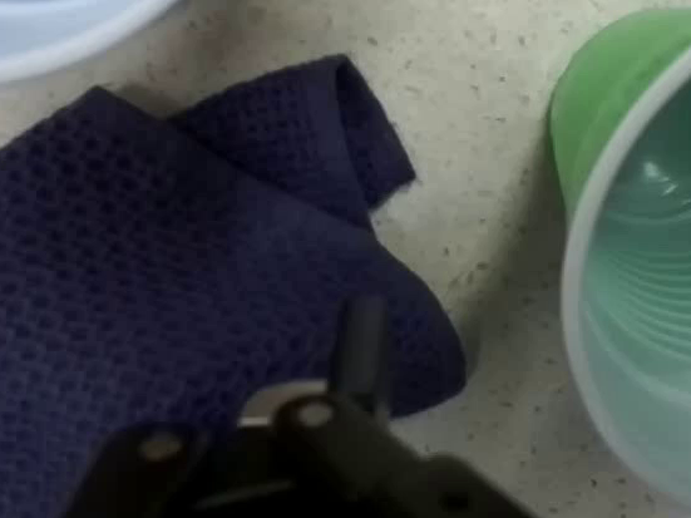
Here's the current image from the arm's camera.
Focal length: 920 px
Prompt: Measure the straight-line distance from the point at <203, 359> to the point at <187, 385>. I need it in mm. No need to be exact. Digits only.
Response: 6

Prompt: Depth-wise, the point at <358, 310> or the point at <522, 92>: which comes first?
Response: point at <358, 310>

Prompt: Distance of the point at <187, 385> from the lens, in mm? No need to be exact. Digits only.
Response: 201

Prompt: What's the distance to the point at <164, 177> from the camera position, in mm? No need to be exact. Digits only.
Response: 219

Prompt: camera to the point at <557, 355> longer than camera to the point at <187, 178>?
Response: yes

Prompt: I'd like to know the distance between the point at <522, 92> and the point at <358, 310>. I need it in mm. No need to be exact. Digits only.
Response: 109

Prompt: Estimate the camera's range to the point at <203, 359>. I need it in mm. No need to be exact. Digits only.
Response: 203

